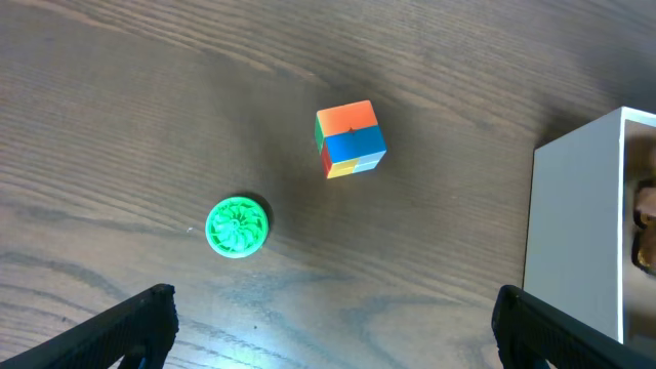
The width of the green round toy located at (238, 221) is 51 mm.
Along the camera's viewing axis, the multicoloured cube located at (352, 147) is 280 mm out.
